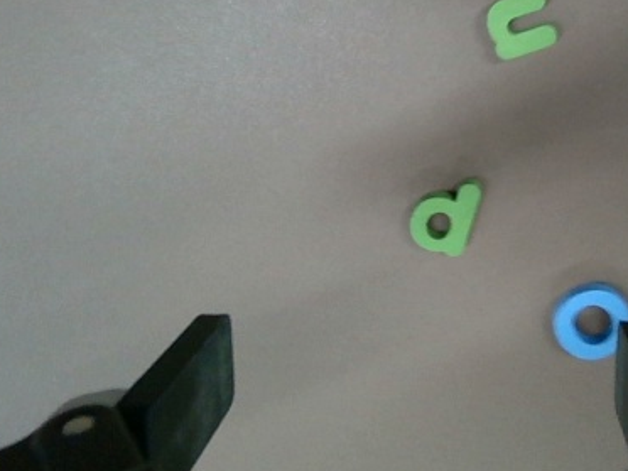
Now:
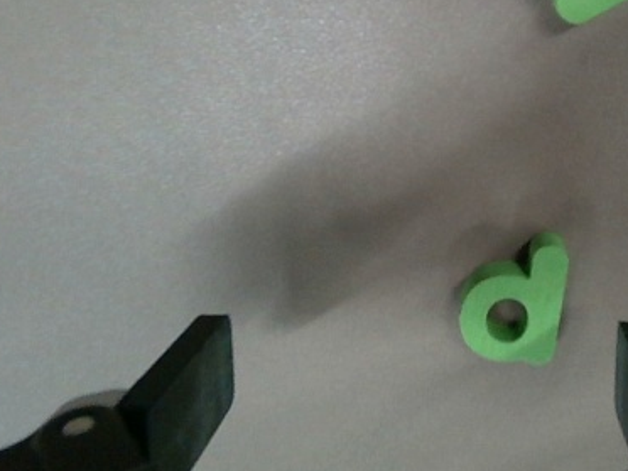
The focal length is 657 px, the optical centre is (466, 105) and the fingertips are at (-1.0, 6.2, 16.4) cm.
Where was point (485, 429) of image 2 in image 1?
[415, 295]
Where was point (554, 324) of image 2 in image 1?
[465, 232]
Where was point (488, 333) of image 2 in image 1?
[426, 232]
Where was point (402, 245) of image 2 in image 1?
[381, 174]
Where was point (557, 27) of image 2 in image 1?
[495, 60]
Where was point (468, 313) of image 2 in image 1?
[416, 219]
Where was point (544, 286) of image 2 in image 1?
[463, 207]
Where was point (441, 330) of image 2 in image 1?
[398, 229]
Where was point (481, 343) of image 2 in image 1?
[421, 238]
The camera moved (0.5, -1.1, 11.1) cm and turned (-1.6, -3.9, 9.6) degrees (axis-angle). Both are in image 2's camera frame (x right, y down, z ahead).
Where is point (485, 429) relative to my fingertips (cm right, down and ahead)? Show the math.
Same point in image 1: (415, 295)
Lens distortion: small
Corrected for the turn = (415, 295) rotated by (1.6, 3.9, -9.6) degrees = (490, 277)
Disparity in y = 277 − 429 = -152 px
Pixels from centre = 277 − 105 = 172 px
Depth = (focal length × move down − pixels from centre × move ahead) / disparity = (657 × (-1.1) − 172 × 11.1) / (-152) = (-722.7 − 1909.2) / (-152) = -2631.9 / (-152) = 17.3 cm
Right of the camera = (x − centre x) × depth / focal length = (485 − 466) × 17.3 / 657 = 0.5 cm
Down from the camera = (y − centre y) × depth / focal length = (429 − 105) × 17.3 / 657 = 8.5 cm
Offset = (right, down, depth) − fingertips = (0.5, 8.5, 17.3) − (-1.0, 6.2, 16.4) = (1.5, 2.3, 0.9) cm
Would closing now pinch that exact spot? no
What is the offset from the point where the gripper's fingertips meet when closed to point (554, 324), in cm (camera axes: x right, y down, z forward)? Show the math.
Same point in image 1: (465, 232)
Lens distortion: small
Corrected for the turn = (465, 232) rotated by (1.6, 3.9, -9.6) degrees = (529, 208)
Disparity in y = 208 − 324 = -116 px
Pixels from centre = 208 − 105 = 103 px
Depth = (focal length × move down − pixels from centre × move ahead) / disparity = (657 × (-1.1) − 103 × 11.1) / (-116) = (-722.7 − 1143.3) / (-116) = -1866 / (-116) = 16.1 cm
Right of the camera = (x − centre x) × depth / focal length = (554 − 466) × 16.1 / 657 = 2.2 cm
Down from the camera = (y − centre y) × depth / focal length = (324 − 105) × 16.1 / 657 = 5.4 cm
Offset = (right, down, depth) − fingertips = (2.2, 5.4, 16.1) − (-1.0, 6.2, 16.4) = (3.2, -0.8, -0.3) cm
Would closing now pinch that exact spot? maybe
